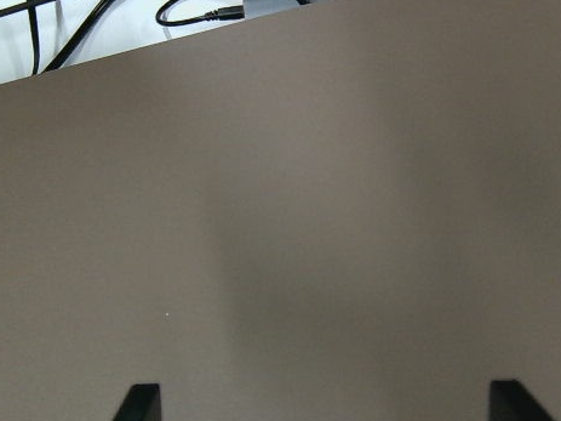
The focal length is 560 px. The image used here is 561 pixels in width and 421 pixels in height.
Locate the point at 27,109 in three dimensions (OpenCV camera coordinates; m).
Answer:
(-0.131, -0.052, 0.290)

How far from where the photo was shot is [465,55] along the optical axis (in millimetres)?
275

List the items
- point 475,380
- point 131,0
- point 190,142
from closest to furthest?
point 475,380 < point 190,142 < point 131,0

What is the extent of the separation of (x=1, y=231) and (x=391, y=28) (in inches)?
8.54

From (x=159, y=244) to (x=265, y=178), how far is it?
5.8 centimetres

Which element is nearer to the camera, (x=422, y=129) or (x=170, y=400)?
(x=170, y=400)

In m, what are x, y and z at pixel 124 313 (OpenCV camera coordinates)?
(-0.070, 0.046, 0.254)

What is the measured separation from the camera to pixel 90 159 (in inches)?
10.99

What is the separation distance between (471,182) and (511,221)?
0.079 ft

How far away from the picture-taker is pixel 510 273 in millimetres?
242

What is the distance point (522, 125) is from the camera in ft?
0.861

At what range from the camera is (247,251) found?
25.7 cm

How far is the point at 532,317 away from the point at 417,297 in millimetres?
47

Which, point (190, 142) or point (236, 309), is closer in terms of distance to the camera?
point (236, 309)

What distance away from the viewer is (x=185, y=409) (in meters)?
0.238

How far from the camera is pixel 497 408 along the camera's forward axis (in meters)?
0.142

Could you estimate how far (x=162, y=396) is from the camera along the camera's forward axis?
240 mm

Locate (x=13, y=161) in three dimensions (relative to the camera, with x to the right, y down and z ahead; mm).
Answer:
(-134, -24, 283)

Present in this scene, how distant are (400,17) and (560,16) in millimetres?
78

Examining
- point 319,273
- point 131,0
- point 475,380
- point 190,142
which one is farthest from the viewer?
point 131,0

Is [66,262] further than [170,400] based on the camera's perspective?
Yes

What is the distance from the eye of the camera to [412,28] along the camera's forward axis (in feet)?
0.925

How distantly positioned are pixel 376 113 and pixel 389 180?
0.114 ft
